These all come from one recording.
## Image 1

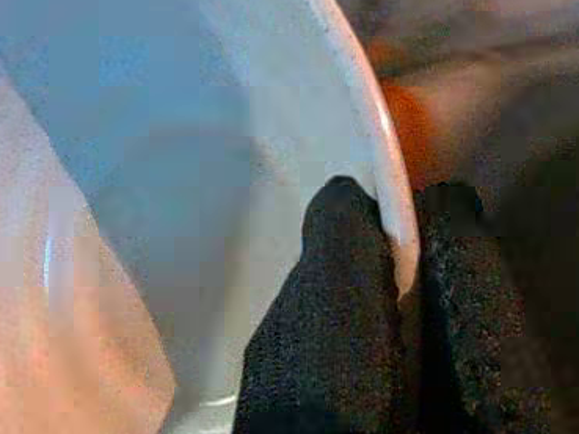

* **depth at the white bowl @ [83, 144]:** 0.156 meters
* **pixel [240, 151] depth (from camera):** 0.131 meters
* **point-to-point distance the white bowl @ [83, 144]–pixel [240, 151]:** 0.047 meters
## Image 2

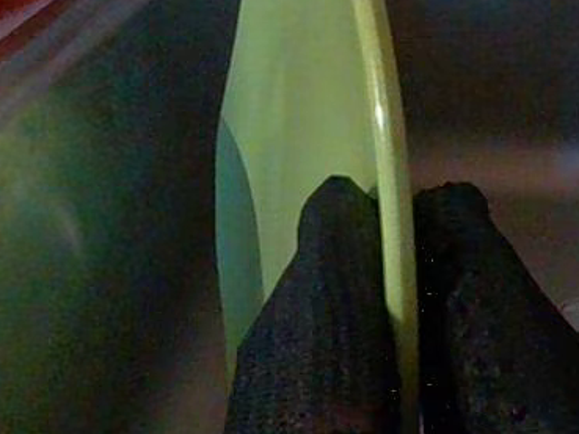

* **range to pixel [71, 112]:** 0.231 meters
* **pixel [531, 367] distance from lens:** 0.060 meters
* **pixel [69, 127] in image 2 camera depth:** 0.229 meters
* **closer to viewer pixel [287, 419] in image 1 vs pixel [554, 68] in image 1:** Pixel [287, 419] in image 1
